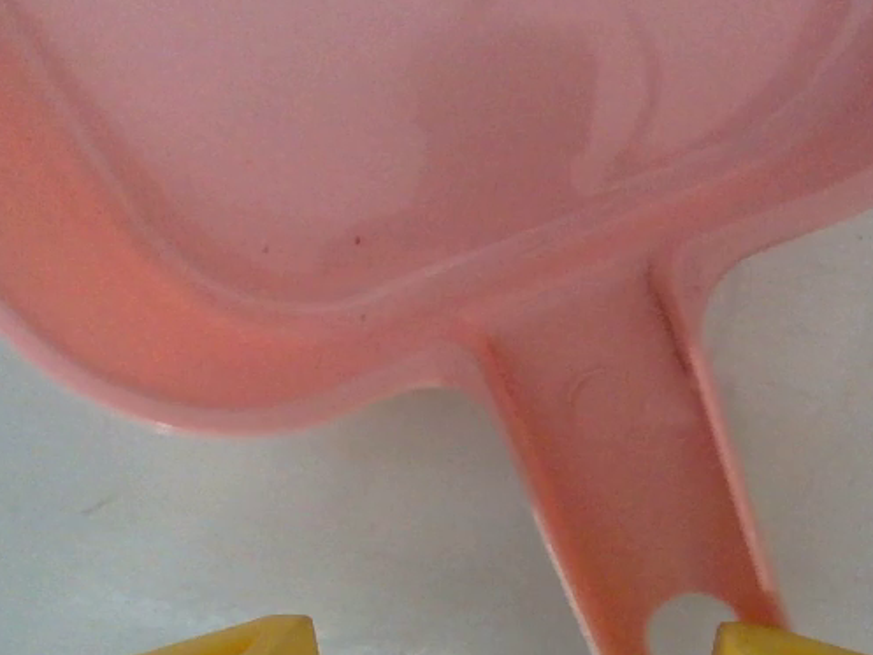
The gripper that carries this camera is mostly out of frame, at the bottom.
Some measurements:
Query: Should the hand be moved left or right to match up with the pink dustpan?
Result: left
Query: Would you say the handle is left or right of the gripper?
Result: right
